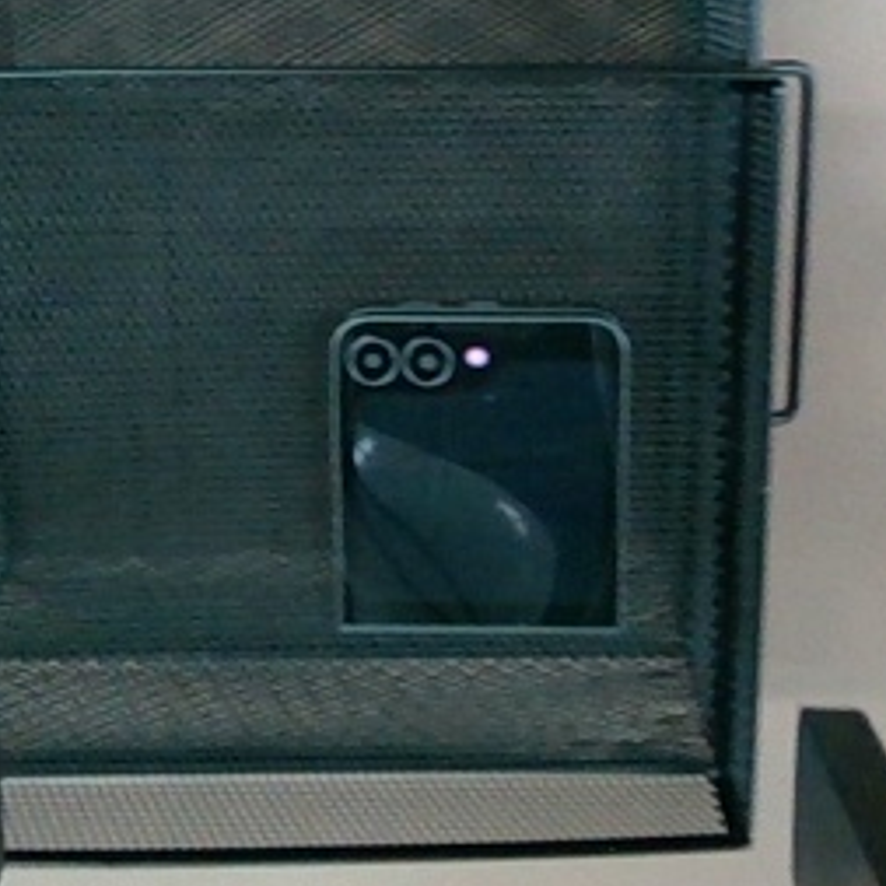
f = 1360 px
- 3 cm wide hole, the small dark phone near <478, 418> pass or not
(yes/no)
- No
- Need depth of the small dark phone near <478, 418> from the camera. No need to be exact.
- 33 cm
